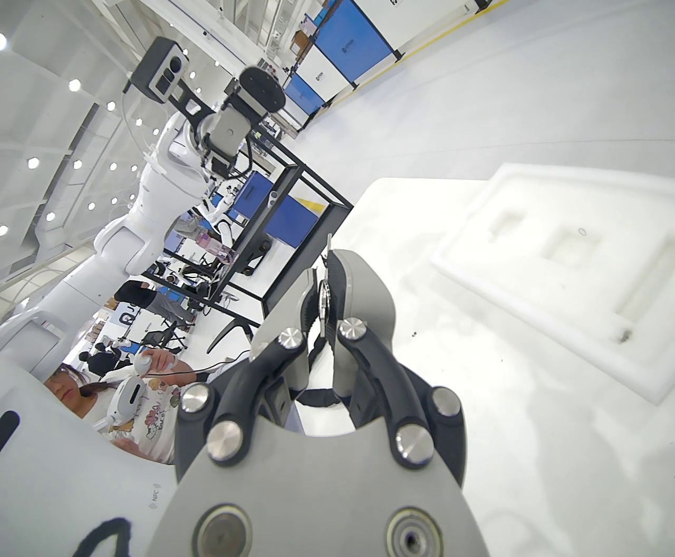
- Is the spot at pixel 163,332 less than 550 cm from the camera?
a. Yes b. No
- a
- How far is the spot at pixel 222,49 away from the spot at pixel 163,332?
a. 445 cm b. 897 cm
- a
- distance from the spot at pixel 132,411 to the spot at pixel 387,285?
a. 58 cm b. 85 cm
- b
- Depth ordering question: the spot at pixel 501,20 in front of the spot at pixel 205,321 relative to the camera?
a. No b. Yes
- b
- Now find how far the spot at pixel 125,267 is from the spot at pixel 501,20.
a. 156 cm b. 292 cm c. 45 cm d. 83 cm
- b
